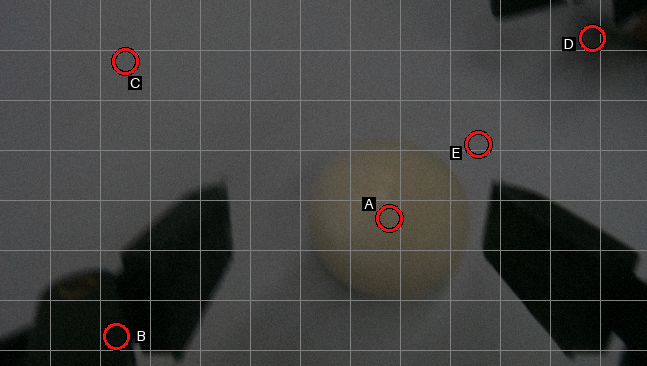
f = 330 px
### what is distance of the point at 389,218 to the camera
About 0.13 meters.

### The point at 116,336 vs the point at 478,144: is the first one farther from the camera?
No.

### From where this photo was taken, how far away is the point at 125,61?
About 0.22 meters.

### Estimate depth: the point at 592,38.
About 0.25 meters.

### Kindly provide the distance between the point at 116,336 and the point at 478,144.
About 0.19 meters.

